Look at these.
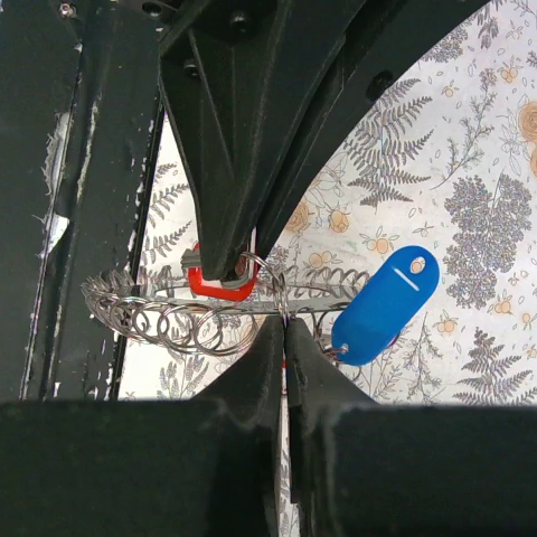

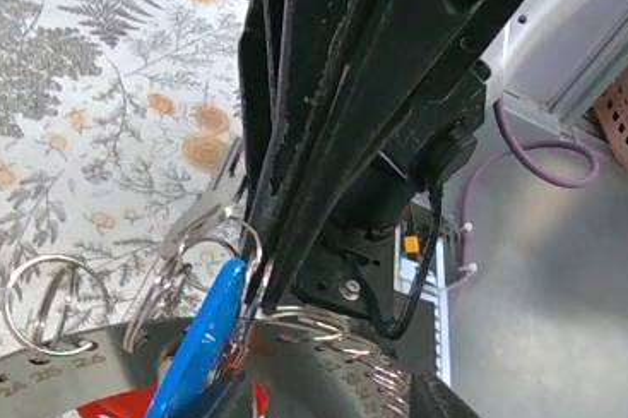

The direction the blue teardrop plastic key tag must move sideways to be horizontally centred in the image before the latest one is left.
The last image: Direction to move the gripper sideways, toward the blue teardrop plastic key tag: left.
